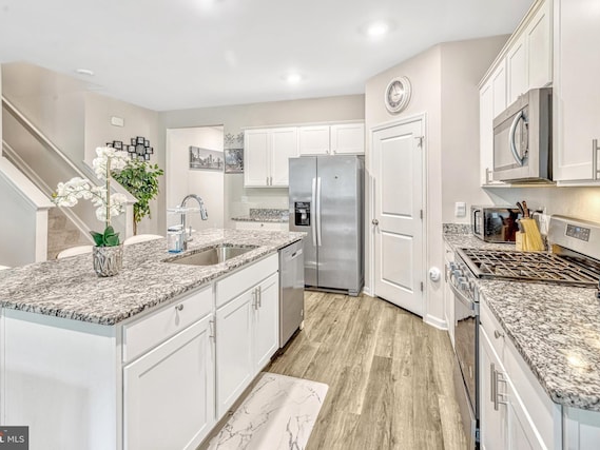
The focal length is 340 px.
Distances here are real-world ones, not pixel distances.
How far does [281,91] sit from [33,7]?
2776 millimetres

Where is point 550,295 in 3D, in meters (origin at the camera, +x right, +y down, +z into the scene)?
(0.96, 0.27, 1.33)

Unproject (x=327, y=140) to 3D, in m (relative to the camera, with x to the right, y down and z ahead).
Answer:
(0.38, -1.16, 4.72)

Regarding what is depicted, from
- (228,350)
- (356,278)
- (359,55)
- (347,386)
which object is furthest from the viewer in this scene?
(356,278)

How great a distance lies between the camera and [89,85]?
4.40 metres

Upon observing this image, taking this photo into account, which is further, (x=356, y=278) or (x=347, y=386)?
(x=356, y=278)

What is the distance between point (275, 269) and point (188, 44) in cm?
231

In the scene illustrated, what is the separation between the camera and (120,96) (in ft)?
16.2

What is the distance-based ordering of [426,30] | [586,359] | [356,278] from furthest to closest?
[356,278]
[426,30]
[586,359]

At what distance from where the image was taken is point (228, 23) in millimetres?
2813

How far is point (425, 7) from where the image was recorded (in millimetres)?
2600

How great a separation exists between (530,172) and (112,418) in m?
2.09

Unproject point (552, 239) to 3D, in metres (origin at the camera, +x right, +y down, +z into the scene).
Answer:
(1.53, 0.09, 2.11)

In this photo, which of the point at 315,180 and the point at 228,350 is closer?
the point at 228,350

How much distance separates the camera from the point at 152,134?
5.80 meters

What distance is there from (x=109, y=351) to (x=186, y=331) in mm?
370

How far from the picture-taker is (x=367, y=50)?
3352mm

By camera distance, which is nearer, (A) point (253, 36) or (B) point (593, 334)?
(B) point (593, 334)

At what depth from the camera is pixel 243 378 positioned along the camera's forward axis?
6.57ft

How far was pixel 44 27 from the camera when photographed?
2.86m

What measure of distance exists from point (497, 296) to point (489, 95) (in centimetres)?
204

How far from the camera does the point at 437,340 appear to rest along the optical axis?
9.78 feet

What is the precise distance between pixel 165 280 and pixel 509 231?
2.43 meters
